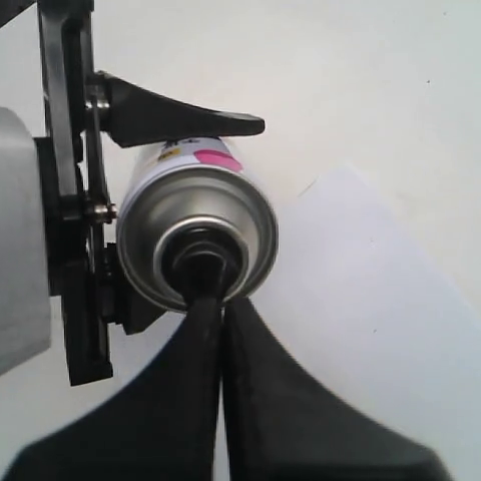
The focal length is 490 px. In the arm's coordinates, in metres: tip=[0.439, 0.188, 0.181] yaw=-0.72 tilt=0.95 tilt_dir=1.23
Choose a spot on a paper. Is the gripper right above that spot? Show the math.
Paper: pixel (358, 305)
Spot straight below the gripper: (371, 436)
Offset right in the picture ~ 0.001 m
Offset up in the picture ~ 0.076 m
Picture right, in the arm's axes = (cos(yaw), sin(yaw)) = (cos(-0.72), sin(-0.72)) = (0.752, -0.659)
Picture up, in the arm's axes = (-sin(yaw), cos(yaw)) = (0.659, 0.752)
Move = offset right * picture right + offset up * picture up = 0.001 * (0.752, -0.659) + 0.076 * (0.659, 0.752) = (0.051, 0.056) m
Target = tip + move = (0.439, 0.188) + (0.051, 0.056) = (0.490, 0.244) m
Distance to move = sqrt(0.051**2 + 0.056**2) = 0.076 m
Lined up (within 0.02 m)? 0.076 >= 0.02, so no
